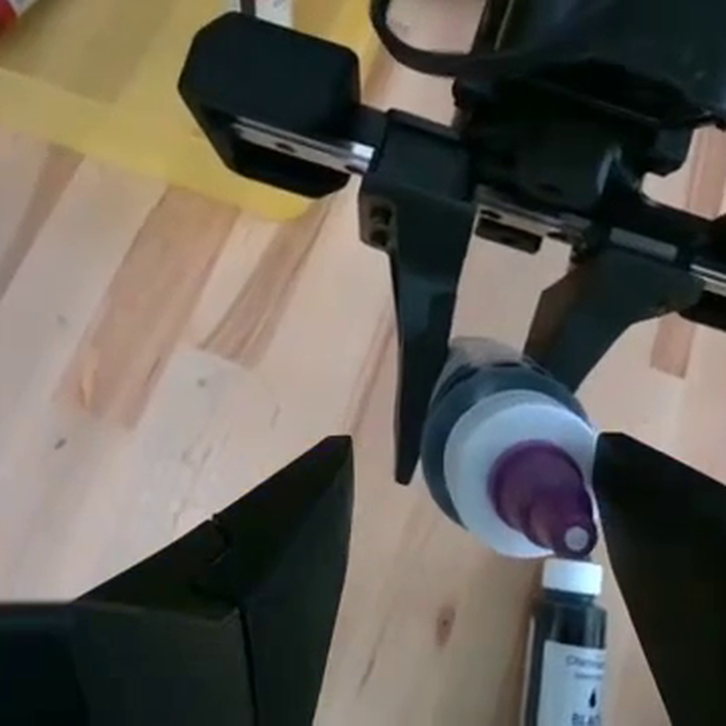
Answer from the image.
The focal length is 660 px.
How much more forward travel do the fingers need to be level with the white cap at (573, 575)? 15.2cm
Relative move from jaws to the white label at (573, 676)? 5.2cm to the right, then 17.6cm down, then 12.3cm forward
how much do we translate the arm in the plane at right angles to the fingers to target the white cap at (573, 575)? 5.6cm to the right, then 14.5cm down
